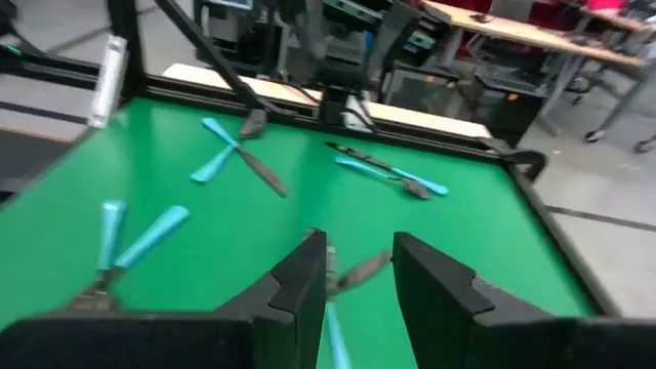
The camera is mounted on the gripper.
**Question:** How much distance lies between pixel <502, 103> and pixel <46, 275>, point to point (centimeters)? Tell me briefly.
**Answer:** Estimated: 236 cm.

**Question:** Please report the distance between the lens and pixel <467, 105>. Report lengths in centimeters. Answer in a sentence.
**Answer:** I'd estimate 229 cm.

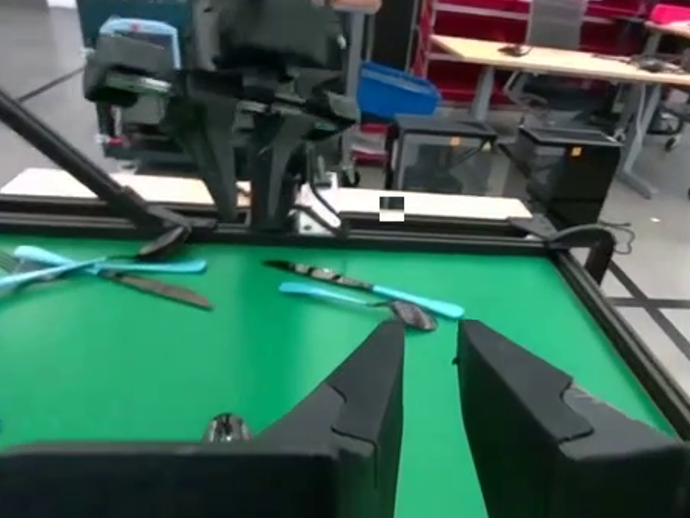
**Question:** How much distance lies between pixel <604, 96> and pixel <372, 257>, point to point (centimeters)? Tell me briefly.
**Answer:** Estimated: 329 cm.

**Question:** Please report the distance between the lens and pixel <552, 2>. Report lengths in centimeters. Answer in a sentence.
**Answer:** I'd estimate 290 cm.

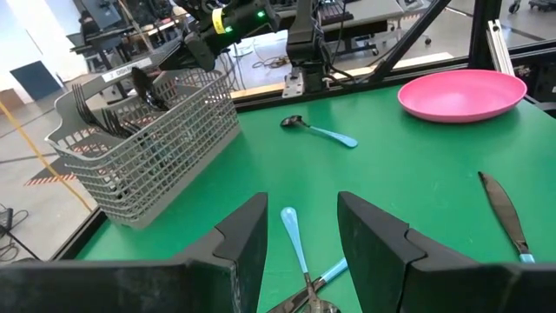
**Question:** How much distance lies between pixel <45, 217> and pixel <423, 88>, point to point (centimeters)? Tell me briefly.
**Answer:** Estimated: 261 cm.

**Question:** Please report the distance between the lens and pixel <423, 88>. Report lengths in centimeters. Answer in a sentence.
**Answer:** I'd estimate 56 cm.

